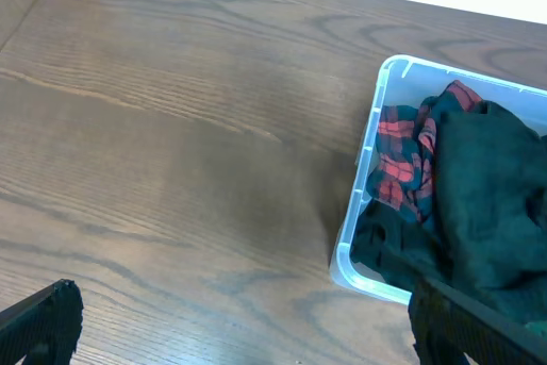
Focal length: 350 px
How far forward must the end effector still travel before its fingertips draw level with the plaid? about 24 centimeters
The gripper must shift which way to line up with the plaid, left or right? right
